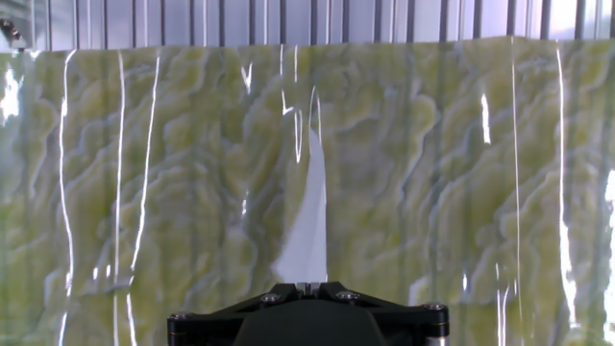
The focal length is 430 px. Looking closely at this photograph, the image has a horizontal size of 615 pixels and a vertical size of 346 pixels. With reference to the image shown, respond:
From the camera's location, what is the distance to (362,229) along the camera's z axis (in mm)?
567

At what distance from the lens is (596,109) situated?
52.6cm

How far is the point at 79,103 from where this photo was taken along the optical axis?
0.588 metres

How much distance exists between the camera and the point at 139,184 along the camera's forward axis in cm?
59.0

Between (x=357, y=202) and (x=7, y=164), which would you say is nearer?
(x=357, y=202)

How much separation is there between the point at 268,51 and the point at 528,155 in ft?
1.146

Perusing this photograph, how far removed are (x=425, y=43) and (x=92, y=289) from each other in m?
0.556

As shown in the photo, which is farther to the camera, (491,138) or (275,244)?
(275,244)

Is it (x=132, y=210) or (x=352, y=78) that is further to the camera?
(x=132, y=210)

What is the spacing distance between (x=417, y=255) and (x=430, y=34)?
28.0cm

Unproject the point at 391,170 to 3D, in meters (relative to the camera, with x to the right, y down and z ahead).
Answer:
(0.103, -0.011, 0.557)

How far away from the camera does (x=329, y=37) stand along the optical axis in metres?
0.550

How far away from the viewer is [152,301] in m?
0.606

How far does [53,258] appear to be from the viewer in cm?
61.1

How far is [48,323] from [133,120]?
318mm

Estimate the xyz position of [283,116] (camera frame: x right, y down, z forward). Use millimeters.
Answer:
(-35, -81, 562)

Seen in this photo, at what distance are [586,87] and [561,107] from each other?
3.6cm

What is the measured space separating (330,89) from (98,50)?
313 millimetres

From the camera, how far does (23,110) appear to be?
596 millimetres

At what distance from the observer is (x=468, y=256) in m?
0.561

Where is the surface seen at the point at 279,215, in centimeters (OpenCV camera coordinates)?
(-4.3, 4.8, 57.5)
